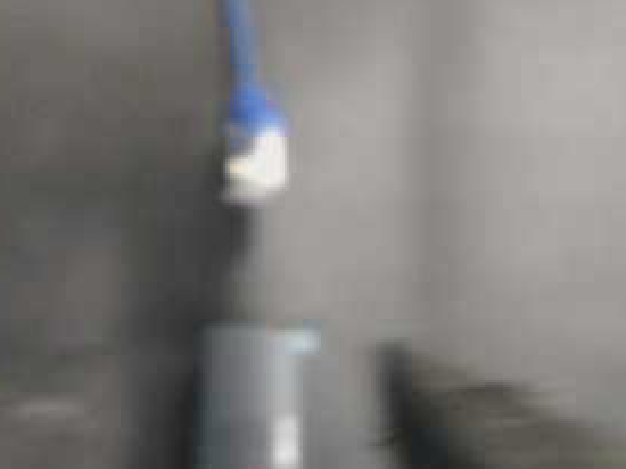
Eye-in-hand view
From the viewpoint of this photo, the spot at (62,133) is three hundred forty-eight millimetres away.
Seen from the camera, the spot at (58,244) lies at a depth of three hundred thirty-six millimetres.
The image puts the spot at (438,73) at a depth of three hundred seventy-two millimetres.
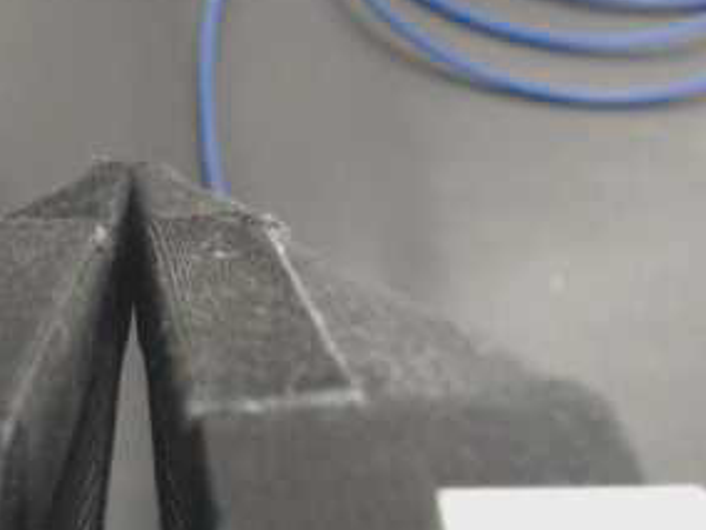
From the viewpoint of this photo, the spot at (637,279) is four hundred fifty-nine millimetres away.
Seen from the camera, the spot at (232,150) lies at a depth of four hundred eighty-two millimetres.
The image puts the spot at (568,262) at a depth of four hundred sixty-one millimetres.
